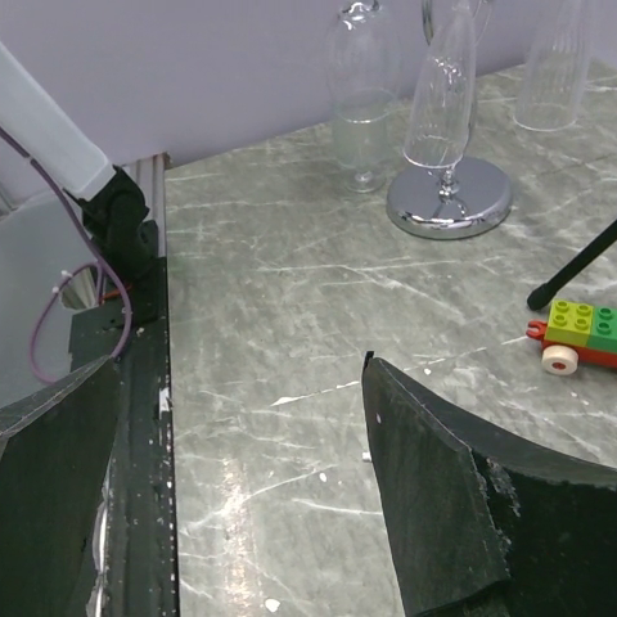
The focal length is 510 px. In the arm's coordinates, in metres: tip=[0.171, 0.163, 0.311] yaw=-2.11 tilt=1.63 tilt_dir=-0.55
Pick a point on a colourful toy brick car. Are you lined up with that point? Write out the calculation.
Colourful toy brick car: pixel (580, 333)
Where the gripper would land if it went straight down: (341, 612)
Error right in the image ≈ 0.221 m
Error up in the image ≈ 0.184 m
Image right, in the arm's axes = (cos(yaw), sin(yaw)) = (cos(-2.11), sin(-2.11)) = (-0.513, -0.858)
Image up, in the arm's axes = (-sin(yaw), cos(yaw)) = (0.858, -0.513)
Move = error right * image right + error up * image up = 0.221 * (-0.513, -0.858) + 0.184 * (0.858, -0.513) = (0.044, -0.284) m
New position = tip + move = (0.171, 0.163) + (0.044, -0.284) = (0.215, -0.121) m
Distance to move = sqrt(0.044^2 + (-0.284)^2) = 0.287 m
Lined up (within 0.02 m)? 0.287 >= 0.02, so no
